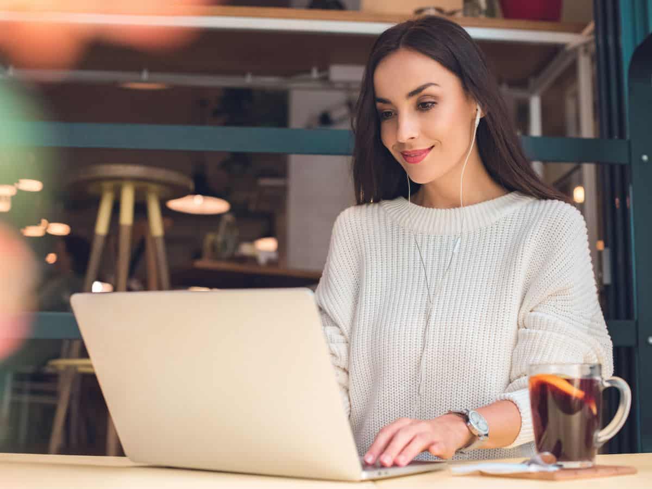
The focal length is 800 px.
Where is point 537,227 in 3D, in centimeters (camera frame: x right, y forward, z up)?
(38, 143, 3)

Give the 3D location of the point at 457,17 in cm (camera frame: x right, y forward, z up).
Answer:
(39, 237, 67)

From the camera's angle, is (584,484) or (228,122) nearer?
(584,484)

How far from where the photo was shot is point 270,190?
267 inches

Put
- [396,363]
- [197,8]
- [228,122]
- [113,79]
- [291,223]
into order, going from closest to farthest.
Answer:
1. [396,363]
2. [197,8]
3. [113,79]
4. [291,223]
5. [228,122]

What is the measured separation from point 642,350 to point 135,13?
1.58 metres

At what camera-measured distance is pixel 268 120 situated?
6543 mm

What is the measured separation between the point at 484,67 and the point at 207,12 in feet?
3.25

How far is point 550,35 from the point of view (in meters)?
2.32

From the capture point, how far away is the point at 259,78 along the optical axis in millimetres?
3184

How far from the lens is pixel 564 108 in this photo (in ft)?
9.32

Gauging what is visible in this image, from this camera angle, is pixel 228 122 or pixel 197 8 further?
pixel 228 122

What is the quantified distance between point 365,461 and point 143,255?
5.30 meters

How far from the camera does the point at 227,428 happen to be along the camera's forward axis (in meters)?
0.81

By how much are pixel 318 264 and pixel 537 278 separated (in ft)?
10.5

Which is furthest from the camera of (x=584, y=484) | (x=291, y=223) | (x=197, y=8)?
(x=291, y=223)

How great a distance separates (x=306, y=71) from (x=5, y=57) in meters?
1.08

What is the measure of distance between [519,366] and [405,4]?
165 centimetres

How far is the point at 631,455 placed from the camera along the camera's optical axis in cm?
96

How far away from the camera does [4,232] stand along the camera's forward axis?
184 inches

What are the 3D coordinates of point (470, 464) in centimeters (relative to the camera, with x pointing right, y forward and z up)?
(15, 82, -22)

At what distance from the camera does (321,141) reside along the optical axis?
1.78 m
